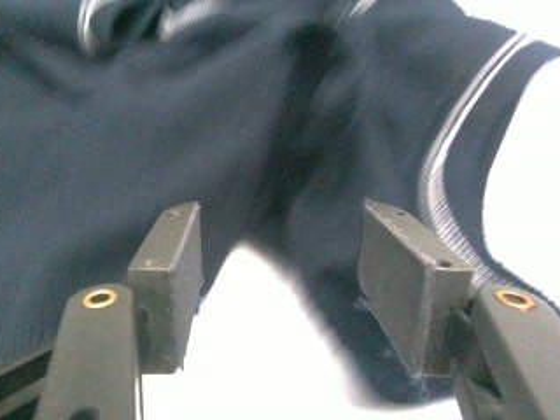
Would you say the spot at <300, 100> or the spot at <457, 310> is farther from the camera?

The spot at <300, 100>.

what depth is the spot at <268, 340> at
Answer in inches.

Around 6.8 in.

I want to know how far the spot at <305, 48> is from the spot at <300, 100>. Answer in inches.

Around 1.3 in.

